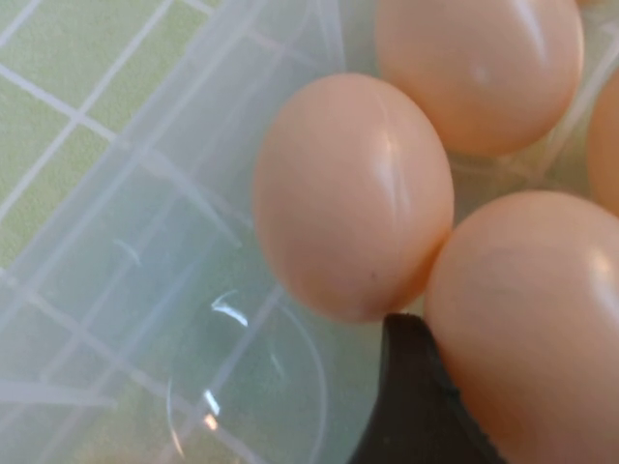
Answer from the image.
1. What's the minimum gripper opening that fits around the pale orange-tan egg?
41 millimeters.
